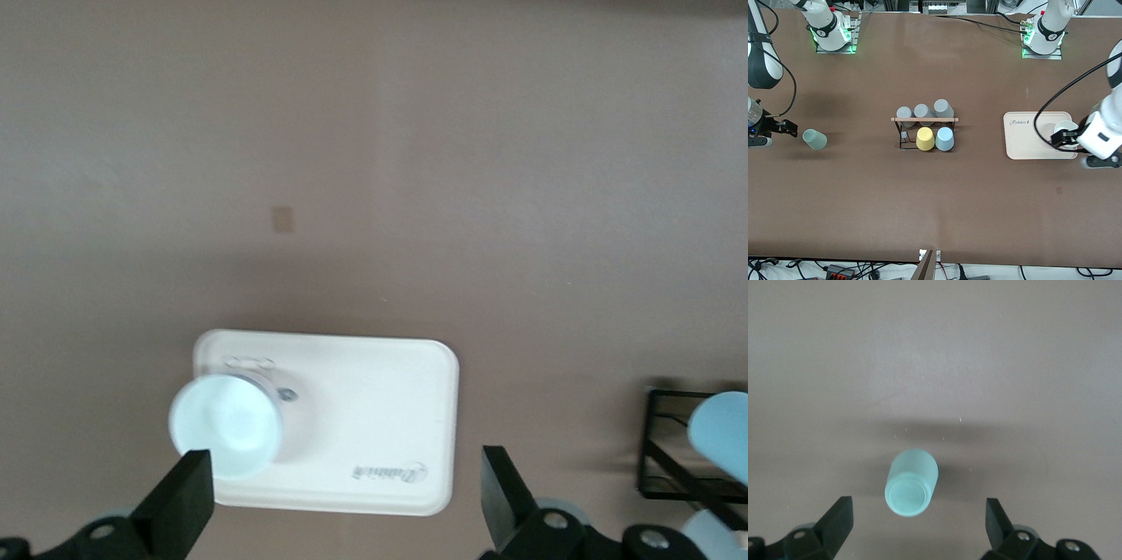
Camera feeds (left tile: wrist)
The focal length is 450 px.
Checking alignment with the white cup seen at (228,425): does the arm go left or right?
That's left.
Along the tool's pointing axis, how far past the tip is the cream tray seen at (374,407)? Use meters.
It's 0.366 m.
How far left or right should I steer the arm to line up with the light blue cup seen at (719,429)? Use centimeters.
33.2 cm right.
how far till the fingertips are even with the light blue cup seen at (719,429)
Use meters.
0.252 m ahead.
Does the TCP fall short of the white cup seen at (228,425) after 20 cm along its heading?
yep
